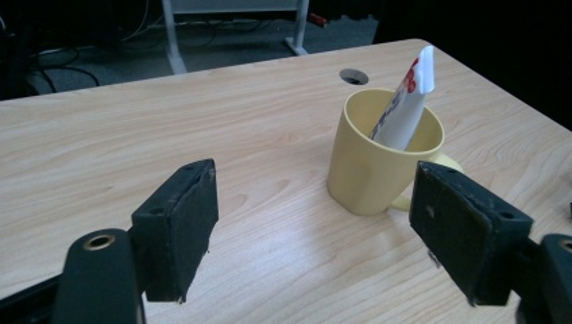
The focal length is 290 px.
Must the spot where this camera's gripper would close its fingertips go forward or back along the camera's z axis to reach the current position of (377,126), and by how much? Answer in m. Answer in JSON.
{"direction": "forward", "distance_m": 0.128}

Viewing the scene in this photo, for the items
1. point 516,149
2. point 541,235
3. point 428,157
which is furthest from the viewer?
point 516,149

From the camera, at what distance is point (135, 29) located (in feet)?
5.57

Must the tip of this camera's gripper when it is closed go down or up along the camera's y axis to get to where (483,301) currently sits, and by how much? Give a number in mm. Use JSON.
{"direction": "down", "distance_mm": 27}

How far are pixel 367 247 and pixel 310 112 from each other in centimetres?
20.1

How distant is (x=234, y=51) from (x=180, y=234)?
1845 millimetres

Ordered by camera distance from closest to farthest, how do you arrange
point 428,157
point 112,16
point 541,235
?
1. point 428,157
2. point 541,235
3. point 112,16

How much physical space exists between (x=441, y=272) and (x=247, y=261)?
17.9cm

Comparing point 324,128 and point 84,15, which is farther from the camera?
point 84,15

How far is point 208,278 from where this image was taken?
0.786 ft

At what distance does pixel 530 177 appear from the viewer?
0.37 metres

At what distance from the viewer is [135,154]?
31.6 centimetres

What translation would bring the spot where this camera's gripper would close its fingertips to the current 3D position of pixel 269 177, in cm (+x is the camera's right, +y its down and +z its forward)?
(-2.8, 0.9, 20.5)

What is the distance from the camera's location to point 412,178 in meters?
0.26

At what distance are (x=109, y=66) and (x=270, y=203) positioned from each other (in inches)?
63.02

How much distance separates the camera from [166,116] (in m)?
0.36

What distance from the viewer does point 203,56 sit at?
168.2 centimetres

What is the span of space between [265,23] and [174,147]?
6.566ft

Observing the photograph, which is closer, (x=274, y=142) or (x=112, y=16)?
(x=274, y=142)

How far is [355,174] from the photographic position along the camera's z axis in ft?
0.85

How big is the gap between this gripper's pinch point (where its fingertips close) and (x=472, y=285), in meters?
0.06

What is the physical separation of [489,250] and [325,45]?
2.11 m

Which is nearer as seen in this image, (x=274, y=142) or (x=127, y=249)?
(x=127, y=249)

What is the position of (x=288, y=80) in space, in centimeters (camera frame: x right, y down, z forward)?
(0.3, -12.6, 45.0)

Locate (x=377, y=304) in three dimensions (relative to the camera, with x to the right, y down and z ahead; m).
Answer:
(0.075, 0.118, 0.242)

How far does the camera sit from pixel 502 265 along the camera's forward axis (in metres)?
0.07

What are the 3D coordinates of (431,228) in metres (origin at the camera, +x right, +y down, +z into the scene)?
(0.044, 0.020, 0.088)
